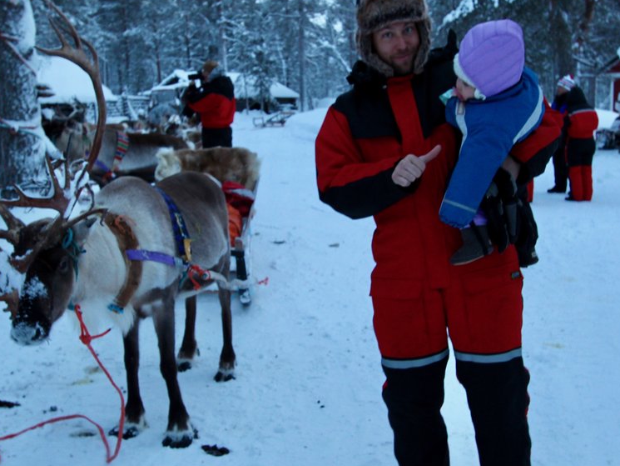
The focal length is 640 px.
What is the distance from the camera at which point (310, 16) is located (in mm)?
40159

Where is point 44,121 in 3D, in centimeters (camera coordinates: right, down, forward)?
(-352, -148, 853)

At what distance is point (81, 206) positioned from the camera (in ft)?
12.6

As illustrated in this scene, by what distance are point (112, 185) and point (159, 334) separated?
0.94 meters

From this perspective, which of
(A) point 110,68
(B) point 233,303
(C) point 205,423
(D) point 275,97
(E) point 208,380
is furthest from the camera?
(A) point 110,68

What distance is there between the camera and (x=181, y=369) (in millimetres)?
4559

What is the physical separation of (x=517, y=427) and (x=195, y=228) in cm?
259

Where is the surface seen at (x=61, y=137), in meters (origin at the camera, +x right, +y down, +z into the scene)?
(-3.18, -1.22, 8.23)

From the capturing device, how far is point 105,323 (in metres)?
3.58

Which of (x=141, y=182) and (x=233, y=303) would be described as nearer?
(x=141, y=182)

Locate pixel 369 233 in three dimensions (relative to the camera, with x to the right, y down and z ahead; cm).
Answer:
(77, 1, 830)

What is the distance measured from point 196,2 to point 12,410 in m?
35.3

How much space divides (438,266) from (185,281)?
2.15 metres

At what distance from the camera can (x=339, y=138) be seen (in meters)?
2.42

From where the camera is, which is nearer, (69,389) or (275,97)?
(69,389)

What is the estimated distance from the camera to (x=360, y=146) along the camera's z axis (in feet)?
8.04

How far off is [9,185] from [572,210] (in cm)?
732

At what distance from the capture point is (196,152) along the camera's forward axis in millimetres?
5968

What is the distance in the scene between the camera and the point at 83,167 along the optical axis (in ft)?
11.5

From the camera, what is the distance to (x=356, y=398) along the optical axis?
12.7ft

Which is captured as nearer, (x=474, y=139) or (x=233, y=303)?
(x=474, y=139)

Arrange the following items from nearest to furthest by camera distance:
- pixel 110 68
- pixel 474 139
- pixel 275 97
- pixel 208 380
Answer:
pixel 474 139
pixel 208 380
pixel 275 97
pixel 110 68

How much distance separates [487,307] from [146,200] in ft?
7.57
